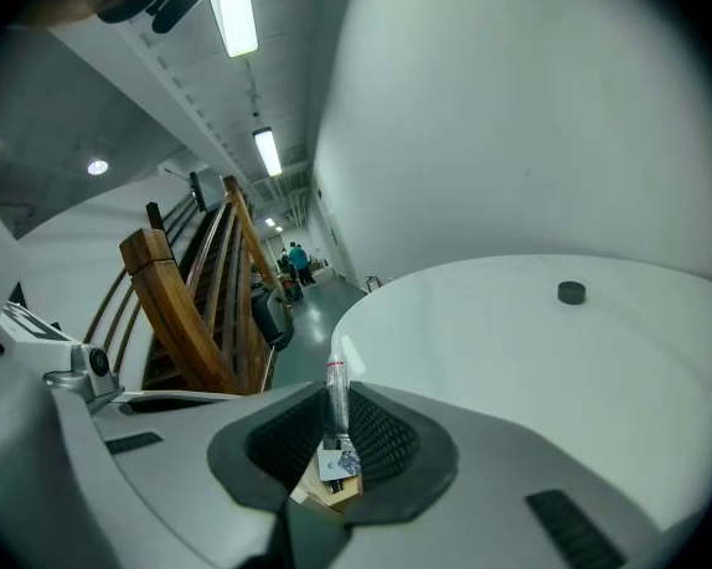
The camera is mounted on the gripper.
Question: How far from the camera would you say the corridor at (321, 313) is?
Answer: 2.85 metres

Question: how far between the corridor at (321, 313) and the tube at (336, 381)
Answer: 2.81 metres

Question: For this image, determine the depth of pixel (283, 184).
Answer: 3.43 metres

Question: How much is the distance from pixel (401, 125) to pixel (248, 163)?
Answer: 2.79 metres

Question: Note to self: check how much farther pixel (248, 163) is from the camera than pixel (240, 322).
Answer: 1.01 metres

